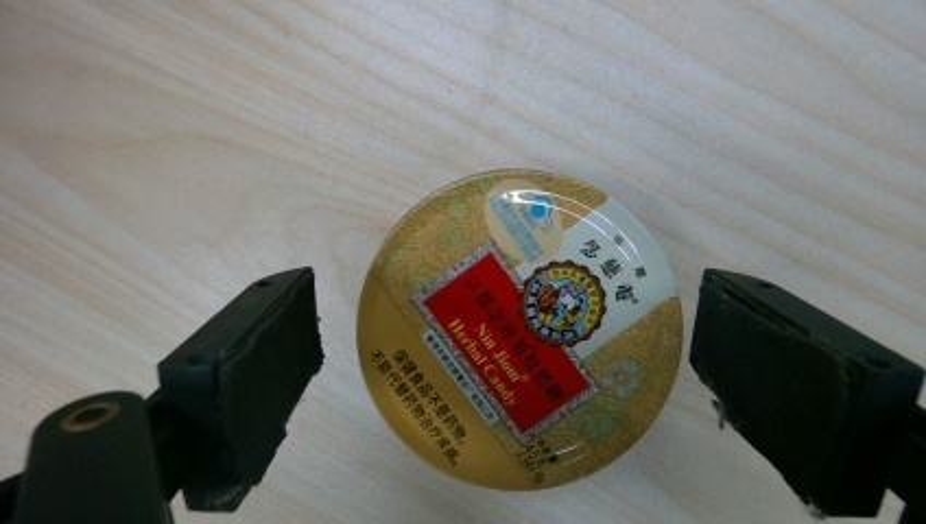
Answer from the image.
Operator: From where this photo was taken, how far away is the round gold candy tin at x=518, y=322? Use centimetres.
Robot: 10cm.
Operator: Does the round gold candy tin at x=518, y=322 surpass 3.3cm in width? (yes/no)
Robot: Yes.
